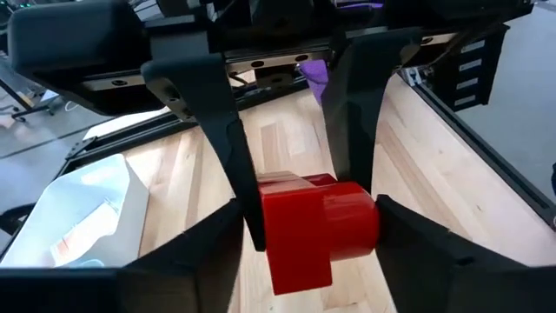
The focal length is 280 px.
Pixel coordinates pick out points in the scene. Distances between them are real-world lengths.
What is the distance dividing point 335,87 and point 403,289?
8.5 cm

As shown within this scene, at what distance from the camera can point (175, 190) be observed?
476 mm

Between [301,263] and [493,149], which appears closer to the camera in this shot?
[301,263]

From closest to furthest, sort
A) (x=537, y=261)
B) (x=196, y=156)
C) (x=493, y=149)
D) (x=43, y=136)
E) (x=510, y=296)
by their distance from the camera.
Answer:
1. (x=510, y=296)
2. (x=537, y=261)
3. (x=493, y=149)
4. (x=196, y=156)
5. (x=43, y=136)

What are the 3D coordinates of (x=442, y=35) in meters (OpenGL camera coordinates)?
(0.076, 0.058, -0.130)

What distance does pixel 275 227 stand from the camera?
84 millimetres

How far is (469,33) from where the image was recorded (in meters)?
0.127

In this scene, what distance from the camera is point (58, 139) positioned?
3.113 meters

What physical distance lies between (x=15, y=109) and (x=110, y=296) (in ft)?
17.932

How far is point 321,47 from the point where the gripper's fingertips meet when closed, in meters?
0.071

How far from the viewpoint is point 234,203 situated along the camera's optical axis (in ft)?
0.326

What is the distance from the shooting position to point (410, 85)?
49.1 cm

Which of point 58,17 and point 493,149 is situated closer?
point 58,17

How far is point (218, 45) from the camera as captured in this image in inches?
4.71

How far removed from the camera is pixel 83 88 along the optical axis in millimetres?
119

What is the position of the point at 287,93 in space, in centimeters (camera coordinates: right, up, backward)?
(1.6, 13.8, -59.2)

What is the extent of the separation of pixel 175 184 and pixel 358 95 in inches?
17.23

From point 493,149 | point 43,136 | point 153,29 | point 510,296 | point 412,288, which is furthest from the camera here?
point 43,136

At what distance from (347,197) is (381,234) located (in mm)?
16

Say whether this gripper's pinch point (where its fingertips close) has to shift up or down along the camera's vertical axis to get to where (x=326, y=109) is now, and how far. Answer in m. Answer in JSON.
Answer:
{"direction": "up", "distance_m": 0.045}

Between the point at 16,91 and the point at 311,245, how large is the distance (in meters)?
5.450

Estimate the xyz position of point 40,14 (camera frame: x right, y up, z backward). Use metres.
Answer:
(-0.080, 0.049, -0.093)

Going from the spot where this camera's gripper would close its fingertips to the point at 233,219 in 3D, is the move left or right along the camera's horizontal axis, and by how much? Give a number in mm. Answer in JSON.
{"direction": "left", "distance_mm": 24}

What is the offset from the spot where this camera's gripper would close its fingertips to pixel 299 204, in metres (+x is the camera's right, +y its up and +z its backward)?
(-0.004, 0.005, 0.025)

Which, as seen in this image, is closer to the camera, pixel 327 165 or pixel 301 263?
pixel 301 263

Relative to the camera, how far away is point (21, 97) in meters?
3.932

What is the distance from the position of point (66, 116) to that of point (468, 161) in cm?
446.6
